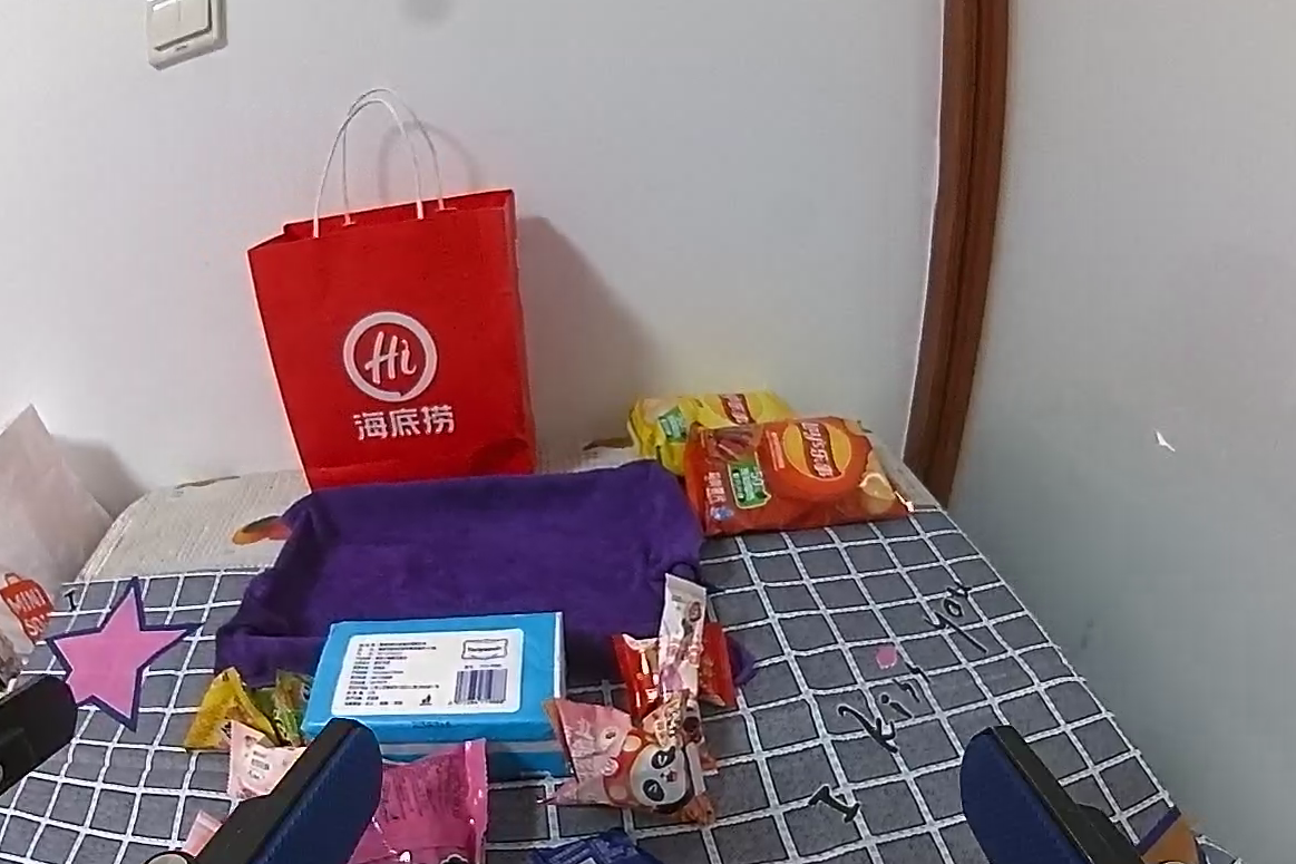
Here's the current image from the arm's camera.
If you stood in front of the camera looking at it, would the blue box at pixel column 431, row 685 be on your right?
Yes.
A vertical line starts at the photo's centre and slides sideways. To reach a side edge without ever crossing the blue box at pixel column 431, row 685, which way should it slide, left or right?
Right.
